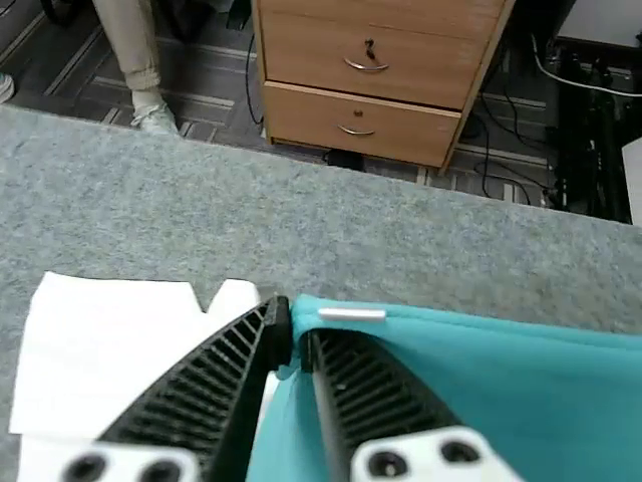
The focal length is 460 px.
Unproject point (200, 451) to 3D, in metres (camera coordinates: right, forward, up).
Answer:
(-0.018, 0.078, -0.037)

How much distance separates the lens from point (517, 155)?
1.39 meters

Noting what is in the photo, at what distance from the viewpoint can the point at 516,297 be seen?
1.289 ft

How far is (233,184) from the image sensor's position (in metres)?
0.46

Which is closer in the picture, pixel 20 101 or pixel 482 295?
pixel 482 295

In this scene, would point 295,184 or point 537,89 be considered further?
point 537,89

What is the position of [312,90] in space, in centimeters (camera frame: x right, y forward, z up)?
(0.9, 117.7, 37.4)

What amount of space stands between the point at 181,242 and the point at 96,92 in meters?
1.38

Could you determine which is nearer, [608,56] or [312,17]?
[312,17]

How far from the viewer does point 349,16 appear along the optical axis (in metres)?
0.99

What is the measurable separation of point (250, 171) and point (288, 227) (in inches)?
3.16

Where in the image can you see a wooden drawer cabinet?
[371,81]

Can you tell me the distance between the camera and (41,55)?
66.61 inches

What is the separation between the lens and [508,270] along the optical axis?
0.41 m

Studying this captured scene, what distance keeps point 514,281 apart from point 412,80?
0.81 m

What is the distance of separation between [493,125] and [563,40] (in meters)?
0.34

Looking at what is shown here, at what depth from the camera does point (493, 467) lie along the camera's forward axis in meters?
0.07

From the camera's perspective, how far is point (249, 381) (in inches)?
3.93

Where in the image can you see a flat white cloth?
(111, 342)
